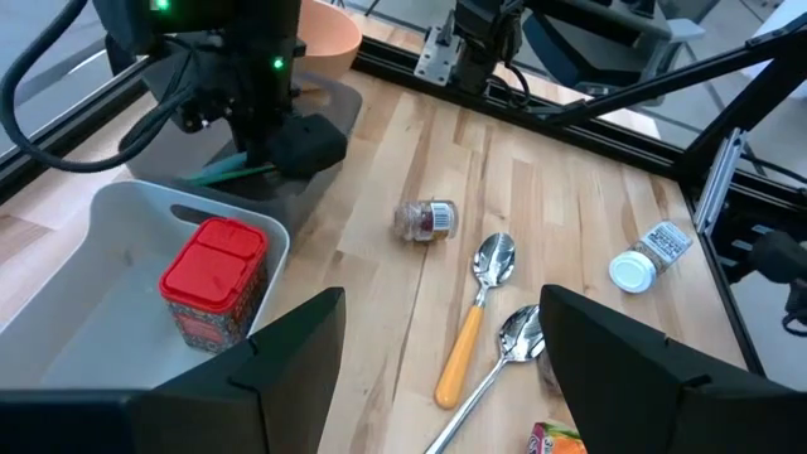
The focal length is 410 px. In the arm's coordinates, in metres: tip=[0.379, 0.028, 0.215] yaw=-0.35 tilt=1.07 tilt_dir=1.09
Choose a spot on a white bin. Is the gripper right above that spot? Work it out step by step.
White bin: pixel (102, 273)
Going straight down, the gripper lands: below the image
Offset right in the image ~ -0.196 m
Offset up in the image ~ 0.116 m
Image right, in the arm's axes = (cos(yaw), sin(yaw)) = (cos(-0.35), sin(-0.35)) = (0.939, -0.343)
Image up, in the arm's axes = (-sin(yaw), cos(yaw)) = (0.343, 0.939)
Move = offset right * image right + offset up * image up = -0.196 * (0.939, -0.343) + 0.116 * (0.343, 0.939) = (-0.144, 0.176) m
New position = tip + move = (0.379, 0.028) + (-0.144, 0.176) = (0.235, 0.204) m
Length of the move = sqrt((-0.144)**2 + 0.176**2) = 0.227 m
Lined up (within 0.02 m)? 0.227 >= 0.02, so no
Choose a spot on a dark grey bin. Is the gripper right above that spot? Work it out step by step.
Dark grey bin: pixel (309, 93)
Going straight down, the gripper lands: below the image
Offset right in the image ~ -0.081 m
Offset up in the image ~ 0.346 m
Image right, in the arm's axes = (cos(yaw), sin(yaw)) = (cos(-0.35), sin(-0.35)) = (0.939, -0.343)
Image up, in the arm's axes = (-sin(yaw), cos(yaw)) = (0.343, 0.939)
Move = offset right * image right + offset up * image up = -0.081 * (0.939, -0.343) + 0.346 * (0.343, 0.939) = (0.043, 0.353) m
New position = tip + move = (0.379, 0.028) + (0.043, 0.353) = (0.422, 0.381) m
Length of the move = sqrt(0.043**2 + 0.353**2) = 0.356 m
Lined up (within 0.02 m)? 0.356 >= 0.02, so no
